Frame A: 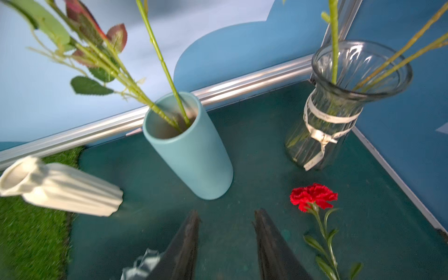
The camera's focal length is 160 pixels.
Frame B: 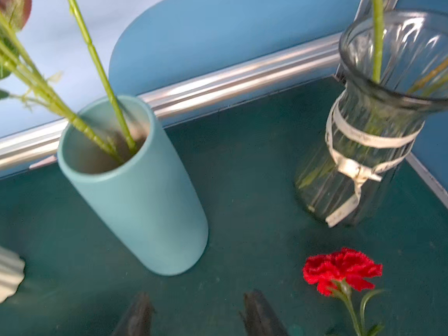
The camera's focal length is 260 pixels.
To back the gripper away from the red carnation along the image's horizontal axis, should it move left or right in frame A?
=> Left.
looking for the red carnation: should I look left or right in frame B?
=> Right.
